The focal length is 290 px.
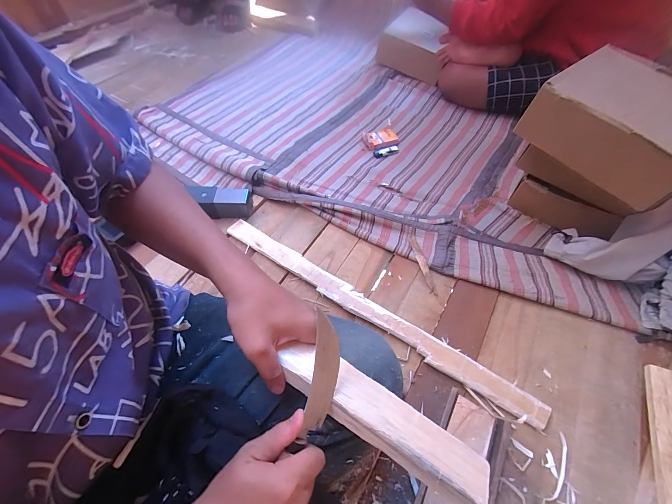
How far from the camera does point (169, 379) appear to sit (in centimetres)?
34.6

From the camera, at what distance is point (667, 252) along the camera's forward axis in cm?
56.6

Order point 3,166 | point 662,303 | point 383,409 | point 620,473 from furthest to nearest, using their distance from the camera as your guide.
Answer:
point 662,303
point 620,473
point 383,409
point 3,166

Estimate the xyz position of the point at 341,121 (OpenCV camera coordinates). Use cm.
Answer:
(1.9, -41.7, 92.0)

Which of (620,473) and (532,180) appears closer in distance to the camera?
(620,473)

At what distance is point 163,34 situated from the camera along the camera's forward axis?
1.202 metres

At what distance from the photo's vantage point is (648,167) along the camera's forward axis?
454 millimetres

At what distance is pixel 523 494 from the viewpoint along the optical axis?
43.6cm

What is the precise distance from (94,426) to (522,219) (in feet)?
2.797

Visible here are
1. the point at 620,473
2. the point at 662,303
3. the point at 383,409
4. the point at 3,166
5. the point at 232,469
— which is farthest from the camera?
the point at 662,303

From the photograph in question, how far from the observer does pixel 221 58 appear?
44.32 inches

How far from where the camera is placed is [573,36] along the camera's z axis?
829 mm

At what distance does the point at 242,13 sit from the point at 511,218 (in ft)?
4.475

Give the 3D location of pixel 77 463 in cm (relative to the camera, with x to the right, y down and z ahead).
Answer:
(-21.8, 17.8, 24.4)

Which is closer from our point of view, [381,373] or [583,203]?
[381,373]

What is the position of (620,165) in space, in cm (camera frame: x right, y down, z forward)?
(47.0, -14.3, 47.8)

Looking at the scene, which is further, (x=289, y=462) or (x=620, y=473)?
(x=620, y=473)

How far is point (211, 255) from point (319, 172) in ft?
1.855

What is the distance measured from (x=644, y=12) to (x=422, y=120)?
2.043 feet

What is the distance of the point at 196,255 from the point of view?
11.35 inches

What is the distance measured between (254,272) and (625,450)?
64.8cm

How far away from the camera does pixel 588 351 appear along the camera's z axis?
556 mm

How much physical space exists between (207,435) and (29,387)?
0.160 m
